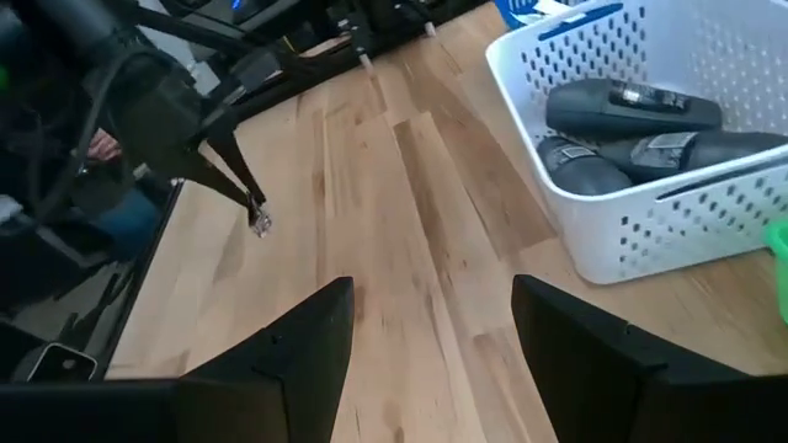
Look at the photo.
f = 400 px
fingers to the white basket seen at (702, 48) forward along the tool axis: 8.1 inches
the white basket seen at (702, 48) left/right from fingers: Right 7.9 inches
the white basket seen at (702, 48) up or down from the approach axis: Up
